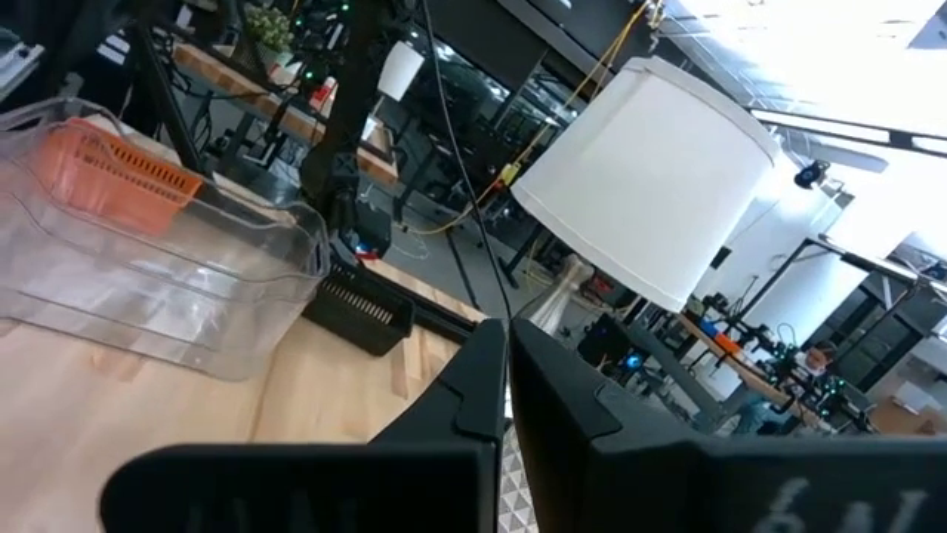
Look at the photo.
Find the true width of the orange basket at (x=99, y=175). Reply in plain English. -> 89 mm or so.
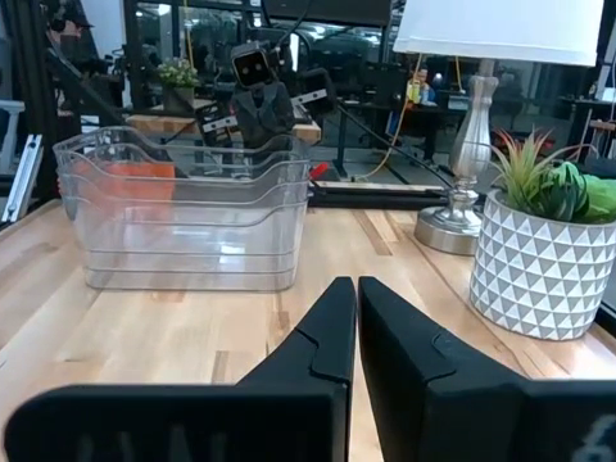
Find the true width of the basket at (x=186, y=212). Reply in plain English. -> 236 mm or so.
